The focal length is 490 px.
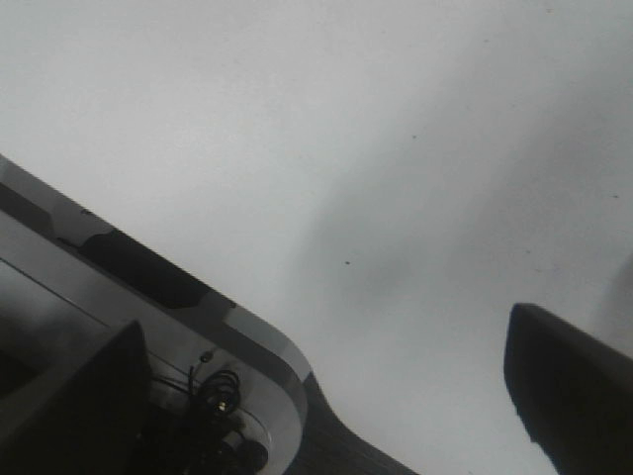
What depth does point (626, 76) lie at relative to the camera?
0.170 metres

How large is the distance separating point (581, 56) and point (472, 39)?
0.121 feet

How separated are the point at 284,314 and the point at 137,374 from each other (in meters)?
0.086

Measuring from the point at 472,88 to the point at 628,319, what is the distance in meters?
0.105

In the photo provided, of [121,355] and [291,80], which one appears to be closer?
[121,355]

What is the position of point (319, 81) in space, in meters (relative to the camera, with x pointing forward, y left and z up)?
(0.182, -0.001, 0.051)

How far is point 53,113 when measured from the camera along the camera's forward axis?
197 millimetres

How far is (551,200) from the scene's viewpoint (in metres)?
0.182

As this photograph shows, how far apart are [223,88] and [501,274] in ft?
0.417

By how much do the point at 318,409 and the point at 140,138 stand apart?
0.453 ft

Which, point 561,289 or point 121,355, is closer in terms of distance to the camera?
point 121,355

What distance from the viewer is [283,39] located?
180 mm

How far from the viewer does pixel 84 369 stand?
0.092m

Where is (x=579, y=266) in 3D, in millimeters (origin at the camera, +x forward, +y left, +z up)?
(186, -98, -18)

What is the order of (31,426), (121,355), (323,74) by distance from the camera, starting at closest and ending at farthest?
(31,426) → (121,355) → (323,74)

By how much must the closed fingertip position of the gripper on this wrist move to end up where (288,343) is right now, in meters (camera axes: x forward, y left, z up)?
(0.089, 0.012, -0.021)

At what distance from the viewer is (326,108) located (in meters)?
0.184

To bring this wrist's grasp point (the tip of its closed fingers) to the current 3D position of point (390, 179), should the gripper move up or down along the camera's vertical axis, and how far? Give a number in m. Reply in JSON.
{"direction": "up", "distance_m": 0.046}

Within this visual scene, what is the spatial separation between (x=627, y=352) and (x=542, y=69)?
0.369 feet

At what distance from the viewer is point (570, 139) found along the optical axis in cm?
17.7

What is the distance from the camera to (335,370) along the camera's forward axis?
207 millimetres

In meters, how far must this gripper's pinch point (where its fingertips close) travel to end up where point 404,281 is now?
0.082

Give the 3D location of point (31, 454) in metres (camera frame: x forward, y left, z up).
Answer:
(0.075, 0.043, -0.035)

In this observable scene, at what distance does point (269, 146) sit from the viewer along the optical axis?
0.190 metres

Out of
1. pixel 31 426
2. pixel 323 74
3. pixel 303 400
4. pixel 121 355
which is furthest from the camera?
pixel 303 400

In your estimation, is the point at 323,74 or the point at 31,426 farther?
the point at 323,74

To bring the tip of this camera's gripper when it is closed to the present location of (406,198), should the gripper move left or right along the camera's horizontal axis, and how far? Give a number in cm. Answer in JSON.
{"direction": "right", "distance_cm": 3.4}
